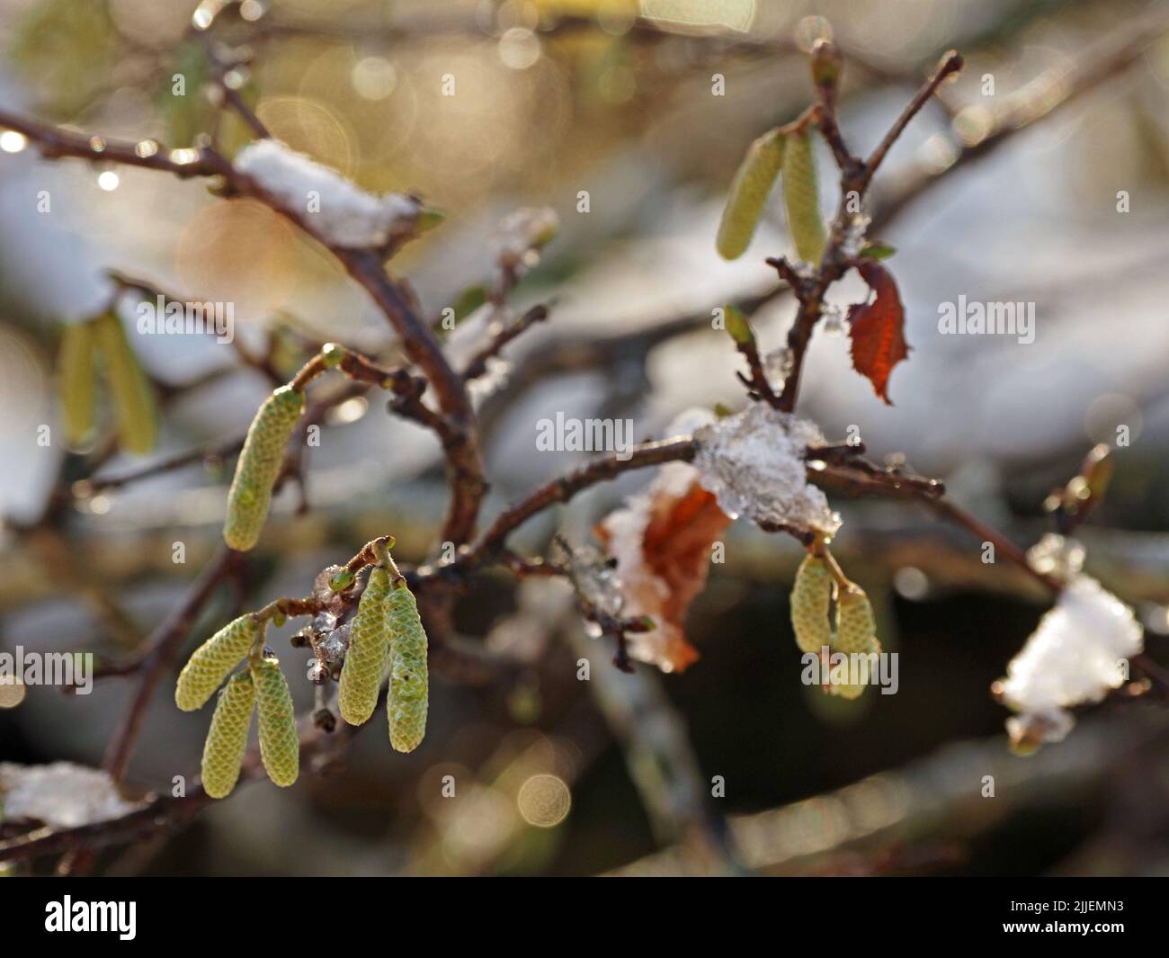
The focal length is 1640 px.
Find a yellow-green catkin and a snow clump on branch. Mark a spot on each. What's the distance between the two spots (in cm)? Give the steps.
Yellow-green catkin: pixel (407, 670), depth ≈ 21.6 cm
Snow clump on branch: pixel (327, 198), depth ≈ 27.3 cm
Difference in the image plane ≈ 7.4 cm
Depth difference = 27.3 − 21.6 = 5.7 cm
Distance = √(difference in the image plane² + depth difference²) = √(7.4² + 5.7²) = 9.3 cm
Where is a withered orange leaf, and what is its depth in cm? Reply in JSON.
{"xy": [664, 559], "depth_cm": 28.3}
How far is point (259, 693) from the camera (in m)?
0.23
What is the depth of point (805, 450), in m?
0.25
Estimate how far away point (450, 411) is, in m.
0.26
